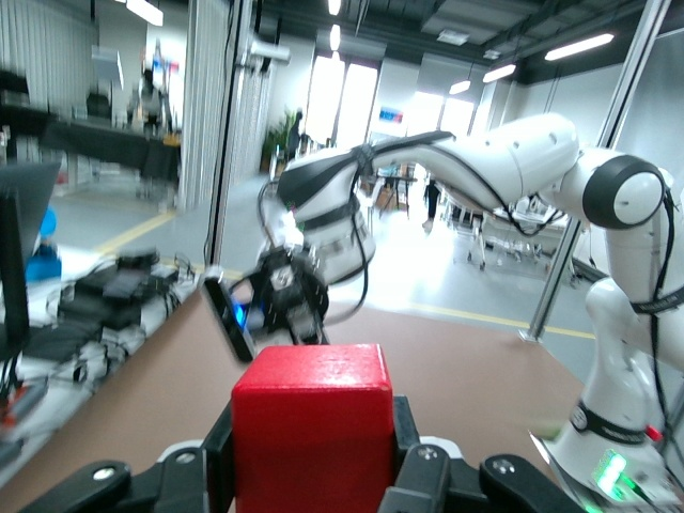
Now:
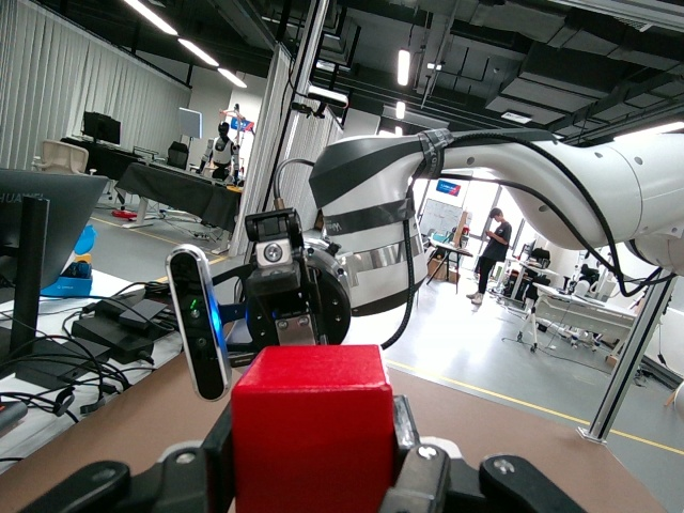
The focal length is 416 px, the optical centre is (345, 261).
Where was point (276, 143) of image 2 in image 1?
[223, 105]
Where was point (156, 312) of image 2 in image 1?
[136, 286]
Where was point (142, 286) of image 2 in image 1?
[113, 263]
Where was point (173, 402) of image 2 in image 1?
[174, 364]
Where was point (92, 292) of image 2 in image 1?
[63, 273]
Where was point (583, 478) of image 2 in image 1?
[523, 372]
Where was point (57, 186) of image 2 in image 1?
[17, 179]
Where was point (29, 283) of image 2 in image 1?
[14, 278]
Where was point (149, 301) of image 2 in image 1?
[125, 277]
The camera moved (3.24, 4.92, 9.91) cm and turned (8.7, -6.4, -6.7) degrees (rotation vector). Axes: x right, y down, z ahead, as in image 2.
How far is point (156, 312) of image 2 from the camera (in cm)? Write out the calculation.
Match in image 1: (136, 286)
Lens distortion: small
With the camera's turn undone = (136, 286) rotated by (-8.7, 6.4, 6.7) degrees = (183, 326)
Shift in x = 183 - 156 = 27 px
Pixels from centre = 183 - 345 = -162 px
Depth = (focal length · move right - pixels from centre · move ahead) / shift = (416 · 3.24 - (-162) · 9.91) / 27 = (1347.84 - (-1605.42)) / 27 = 2953.26 / 27 = 109.4 cm
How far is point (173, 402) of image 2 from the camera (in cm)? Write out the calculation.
Match in image 1: (174, 364)
Lens distortion: small
With the camera's turn undone = (174, 364) rotated by (-8.7, 6.4, 6.7) degrees = (205, 410)
Shift in x = 205 - 173 = 32 px
Pixels from centre = 205 - 345 = -140 px
Depth = (focal length · move right - pixels from centre · move ahead) / shift = (416 · 3.24 - (-140) · 9.91) / 32 = (1347.84 - (-1387.4)) / 32 = 2735.24 / 32 = 85.5 cm
